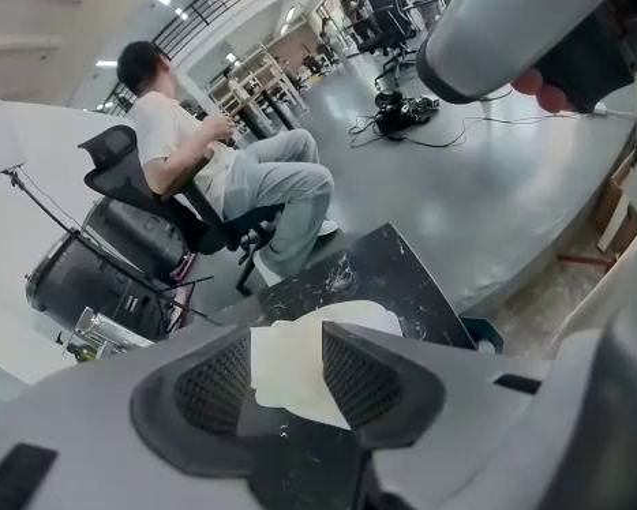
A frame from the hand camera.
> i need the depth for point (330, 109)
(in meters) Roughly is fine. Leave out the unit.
2.4
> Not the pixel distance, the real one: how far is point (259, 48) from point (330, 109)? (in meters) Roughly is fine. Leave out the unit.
3.6
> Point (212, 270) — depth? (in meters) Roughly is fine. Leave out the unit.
1.5
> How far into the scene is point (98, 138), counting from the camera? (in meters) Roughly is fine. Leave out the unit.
0.5
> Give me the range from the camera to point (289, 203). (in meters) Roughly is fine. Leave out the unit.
0.7
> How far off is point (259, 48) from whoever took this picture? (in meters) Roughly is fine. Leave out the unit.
3.4
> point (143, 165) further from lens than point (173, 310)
nope
